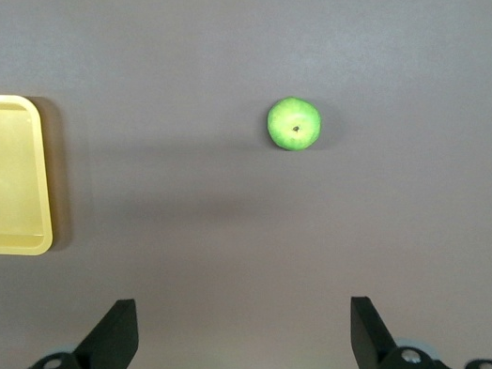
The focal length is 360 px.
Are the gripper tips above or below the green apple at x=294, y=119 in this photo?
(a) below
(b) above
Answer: a
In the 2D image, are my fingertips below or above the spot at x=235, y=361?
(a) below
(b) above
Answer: b
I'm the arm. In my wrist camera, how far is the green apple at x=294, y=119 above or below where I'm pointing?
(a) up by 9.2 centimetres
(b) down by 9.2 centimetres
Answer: a
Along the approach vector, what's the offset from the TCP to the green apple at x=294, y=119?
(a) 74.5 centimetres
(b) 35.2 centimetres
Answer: b
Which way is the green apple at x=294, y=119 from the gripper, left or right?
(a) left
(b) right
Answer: b
